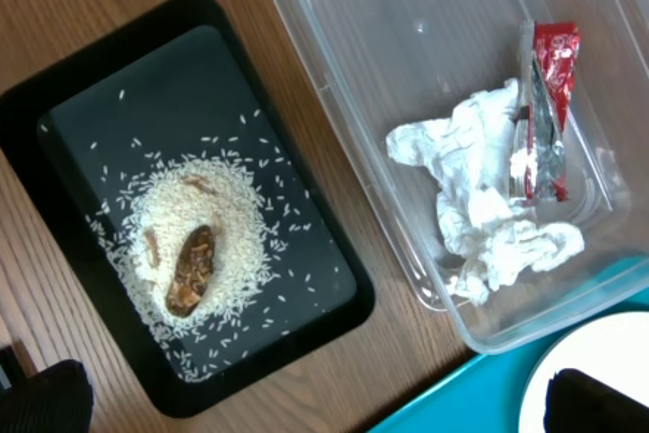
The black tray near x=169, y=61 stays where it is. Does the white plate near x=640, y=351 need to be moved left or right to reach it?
left

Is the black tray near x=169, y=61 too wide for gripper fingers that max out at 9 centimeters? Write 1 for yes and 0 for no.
1

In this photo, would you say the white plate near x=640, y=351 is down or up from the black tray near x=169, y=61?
down

